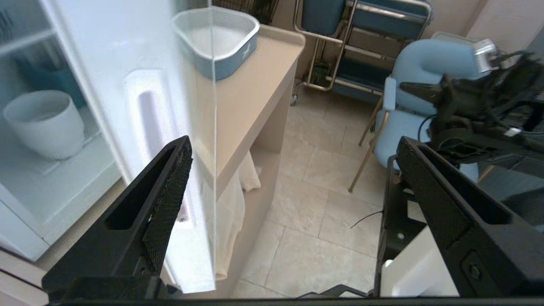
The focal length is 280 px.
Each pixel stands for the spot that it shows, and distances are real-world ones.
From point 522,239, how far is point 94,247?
0.107 m

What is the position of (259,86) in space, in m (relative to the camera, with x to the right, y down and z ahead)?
(-0.036, -0.177, 0.726)

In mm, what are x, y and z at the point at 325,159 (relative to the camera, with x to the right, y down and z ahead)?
(349, 37, 1873)

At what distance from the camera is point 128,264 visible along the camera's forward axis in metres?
0.068

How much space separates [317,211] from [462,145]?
1.092 metres

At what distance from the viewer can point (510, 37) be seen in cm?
181.7

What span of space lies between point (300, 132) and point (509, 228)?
77.14 inches

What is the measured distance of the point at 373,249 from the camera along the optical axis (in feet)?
4.747

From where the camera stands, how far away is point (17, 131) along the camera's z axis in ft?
1.186

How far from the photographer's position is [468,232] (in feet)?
0.250

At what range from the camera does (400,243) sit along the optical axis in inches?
21.35

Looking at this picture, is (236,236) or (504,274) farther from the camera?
(236,236)

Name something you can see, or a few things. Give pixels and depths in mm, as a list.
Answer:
- blue chair [412, 67]: 1546 mm

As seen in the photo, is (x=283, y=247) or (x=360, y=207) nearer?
(x=283, y=247)

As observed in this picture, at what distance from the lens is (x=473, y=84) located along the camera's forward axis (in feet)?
1.637

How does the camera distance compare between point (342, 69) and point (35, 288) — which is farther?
point (342, 69)

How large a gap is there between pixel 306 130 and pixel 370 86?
603 millimetres

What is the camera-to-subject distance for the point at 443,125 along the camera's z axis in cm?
53.6
